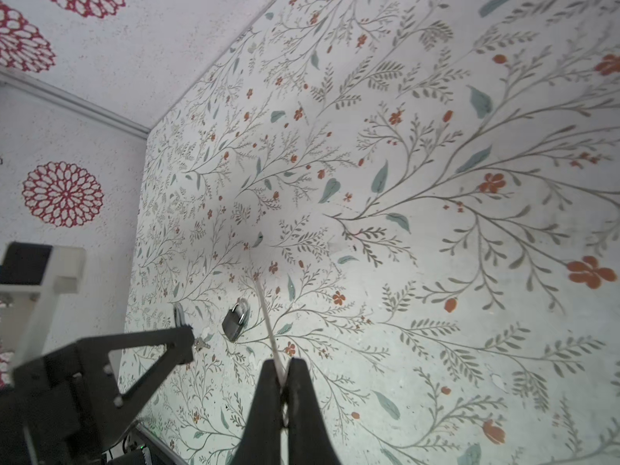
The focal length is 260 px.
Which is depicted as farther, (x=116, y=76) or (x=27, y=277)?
(x=116, y=76)

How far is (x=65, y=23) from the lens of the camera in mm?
482

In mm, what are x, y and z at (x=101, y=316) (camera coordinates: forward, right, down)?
(677, -582, 220)

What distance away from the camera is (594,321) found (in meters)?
0.17

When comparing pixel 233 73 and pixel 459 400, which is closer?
pixel 459 400

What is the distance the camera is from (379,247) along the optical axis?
262mm

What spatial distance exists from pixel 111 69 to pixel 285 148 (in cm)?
57.8

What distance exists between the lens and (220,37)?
54.3 centimetres

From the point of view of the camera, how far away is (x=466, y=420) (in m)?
0.20

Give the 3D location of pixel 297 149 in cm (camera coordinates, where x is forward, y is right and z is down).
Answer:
(35.1, -1.9, -10.6)

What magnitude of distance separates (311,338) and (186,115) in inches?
22.52

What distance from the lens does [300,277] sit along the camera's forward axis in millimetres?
316

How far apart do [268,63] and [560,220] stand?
41.8 centimetres

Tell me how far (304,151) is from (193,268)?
0.982ft

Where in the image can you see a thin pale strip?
[263, 305]

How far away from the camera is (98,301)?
2.213ft

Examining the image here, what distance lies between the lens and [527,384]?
0.617ft

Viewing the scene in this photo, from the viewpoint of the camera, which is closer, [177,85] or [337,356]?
[337,356]
